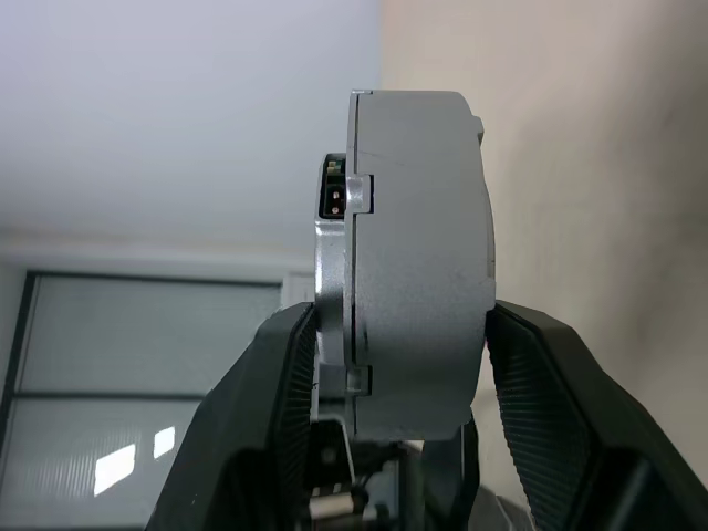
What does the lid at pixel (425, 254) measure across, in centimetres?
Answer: About 3.0 cm
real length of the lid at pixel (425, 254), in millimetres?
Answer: About 85 mm
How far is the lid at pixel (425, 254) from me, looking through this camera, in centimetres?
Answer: About 9.1 cm
